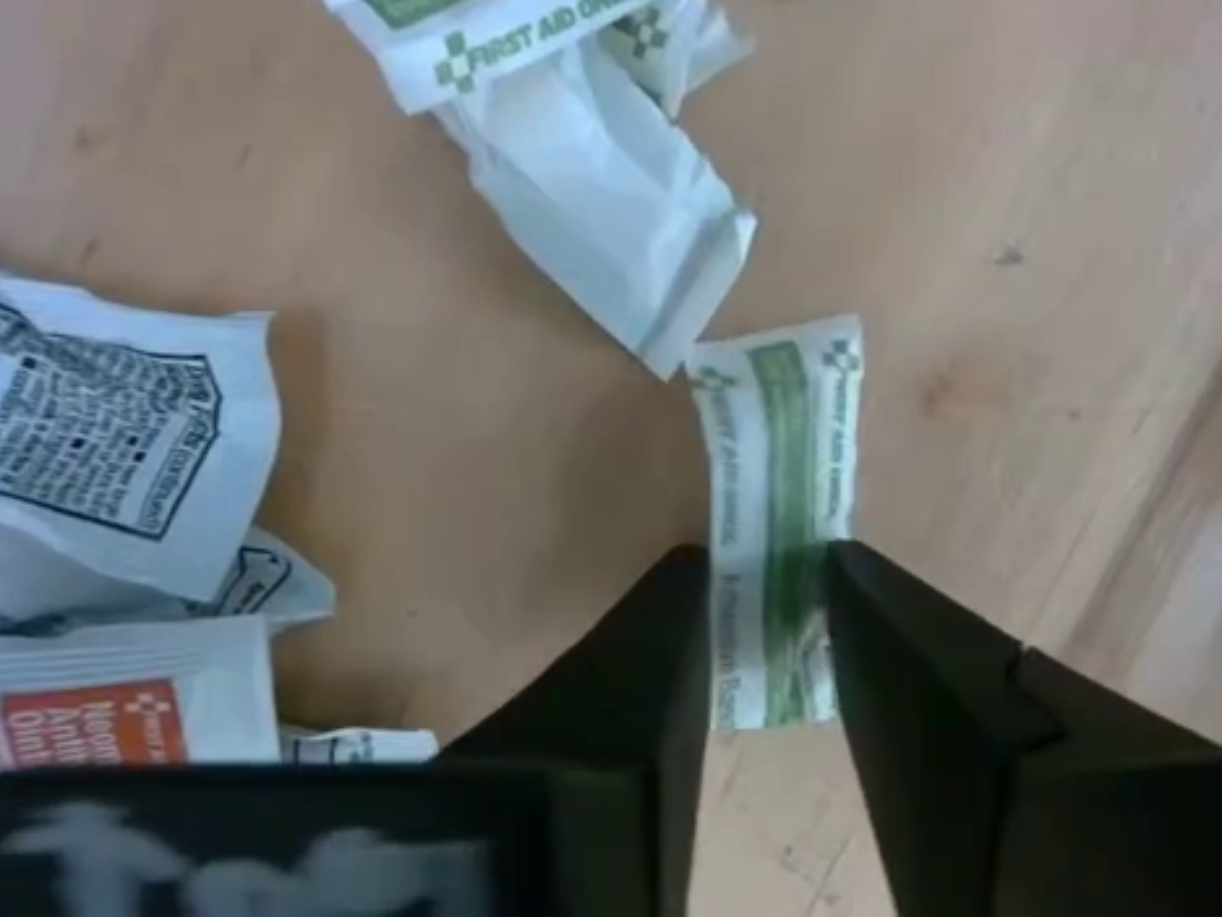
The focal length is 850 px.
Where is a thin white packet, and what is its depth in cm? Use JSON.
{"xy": [609, 197], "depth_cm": 8.4}
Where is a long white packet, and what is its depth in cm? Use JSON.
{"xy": [150, 693], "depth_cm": 7.9}
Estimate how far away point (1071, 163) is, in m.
0.102
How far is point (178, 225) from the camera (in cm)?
8.7
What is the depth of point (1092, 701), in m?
0.065
